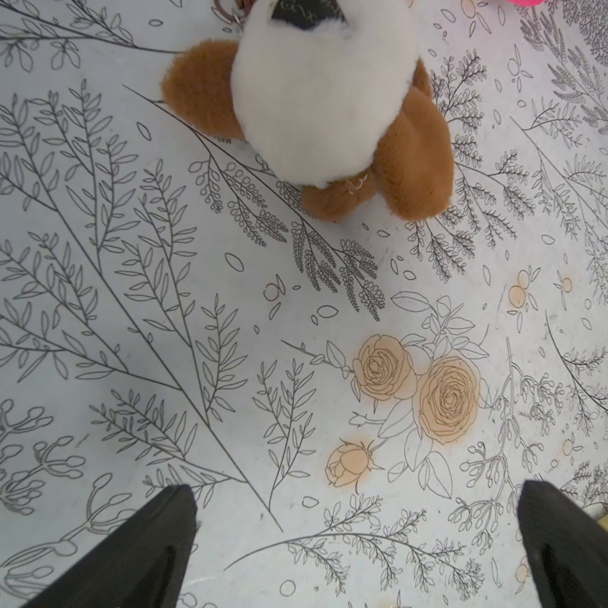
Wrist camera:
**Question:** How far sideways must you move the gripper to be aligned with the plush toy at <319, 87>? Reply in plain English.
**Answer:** Compared with the fingertips, the plush toy at <319, 87> sits off to the side by 0.9 centimeters left.

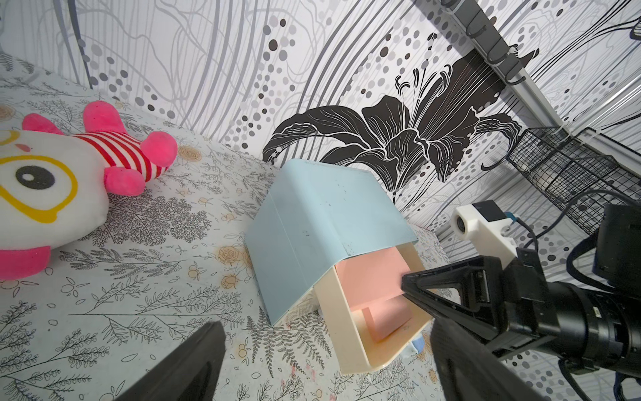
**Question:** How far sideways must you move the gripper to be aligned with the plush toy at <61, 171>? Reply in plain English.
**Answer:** Compared with the fingertips, the plush toy at <61, 171> sits off to the side by 24.4 centimeters left.

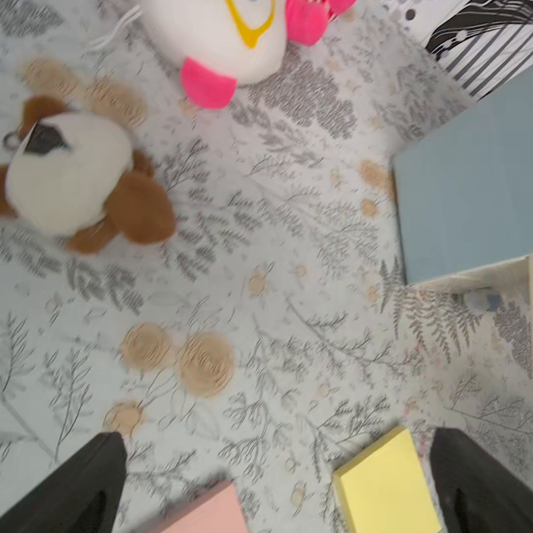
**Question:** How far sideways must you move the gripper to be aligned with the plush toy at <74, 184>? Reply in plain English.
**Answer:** Compared with the fingertips, the plush toy at <74, 184> sits off to the side by 10.8 centimeters left.

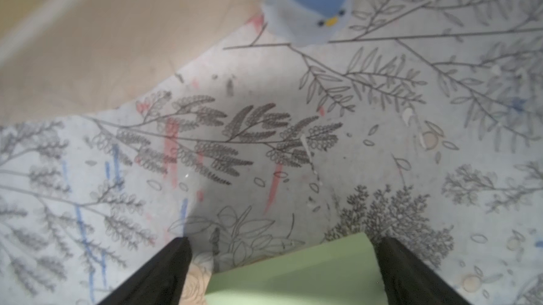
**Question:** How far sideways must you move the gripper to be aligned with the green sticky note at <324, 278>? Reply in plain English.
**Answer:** Compared with the fingertips, the green sticky note at <324, 278> sits off to the side by 1.7 centimeters right.

